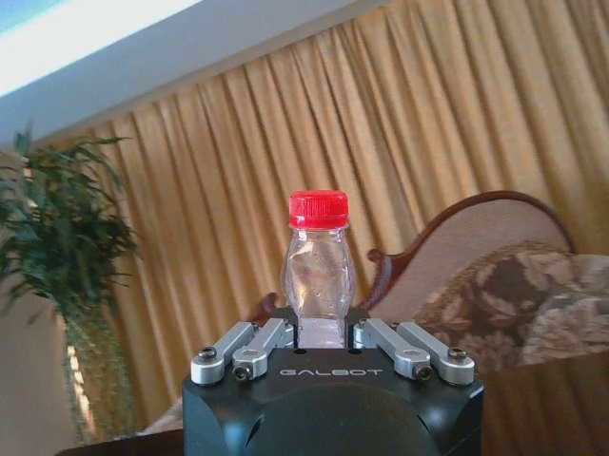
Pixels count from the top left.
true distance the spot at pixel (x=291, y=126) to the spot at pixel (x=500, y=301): 1.6 m
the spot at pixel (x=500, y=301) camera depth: 1.4 m
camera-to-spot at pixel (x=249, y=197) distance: 2.5 m
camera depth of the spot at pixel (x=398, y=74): 2.3 m
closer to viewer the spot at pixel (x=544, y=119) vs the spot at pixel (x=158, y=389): the spot at pixel (x=544, y=119)
